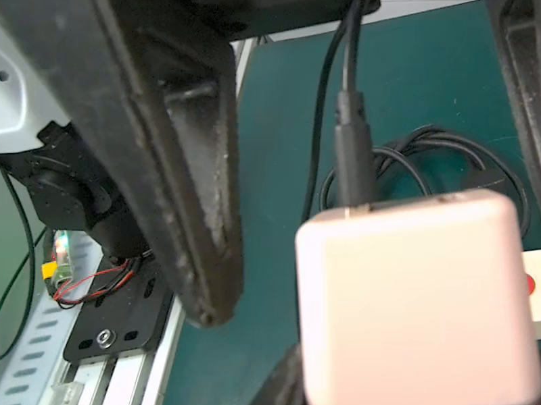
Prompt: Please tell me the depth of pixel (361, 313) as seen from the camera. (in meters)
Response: 0.082 m.

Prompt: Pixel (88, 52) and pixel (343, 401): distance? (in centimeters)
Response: 7.2 cm.

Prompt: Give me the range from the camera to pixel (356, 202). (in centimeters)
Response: 9.0 cm.

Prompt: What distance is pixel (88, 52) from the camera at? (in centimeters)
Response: 9.1 cm.

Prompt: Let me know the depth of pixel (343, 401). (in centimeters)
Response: 8.2 cm.

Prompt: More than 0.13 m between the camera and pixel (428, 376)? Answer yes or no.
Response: No.

